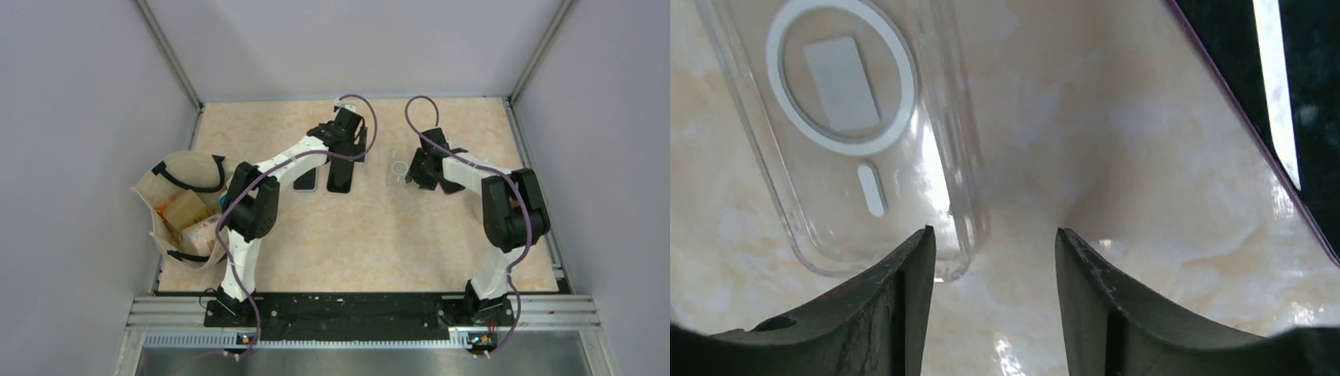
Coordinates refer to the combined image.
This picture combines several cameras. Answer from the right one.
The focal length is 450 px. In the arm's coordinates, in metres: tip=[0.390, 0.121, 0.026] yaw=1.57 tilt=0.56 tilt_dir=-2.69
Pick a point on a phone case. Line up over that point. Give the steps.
Phone case: pixel (841, 81)
Spot straight below the gripper: (1003, 224)
Offset right in the image ≈ -0.055 m
Offset up in the image ≈ 0.049 m
Image right, in the arm's axes = (cos(yaw), sin(yaw)) = (cos(1.57), sin(1.57)) = (0.001, 1.000)
Image up, in the arm's axes = (-sin(yaw), cos(yaw)) = (-1.000, 0.001)
Move = offset right × image right + offset up × image up = -0.055 × (0.001, 1.000) + 0.049 × (-1.000, 0.001) = (-0.049, -0.055) m
Goal = tip + move = (0.390, 0.121) + (-0.049, -0.055) = (0.341, 0.066) m
Distance to move = √((-0.049)² + (-0.055)²) = 0.074 m
Lined up before moving (within 0.02 m)? 0.074 ≥ 0.02, so no
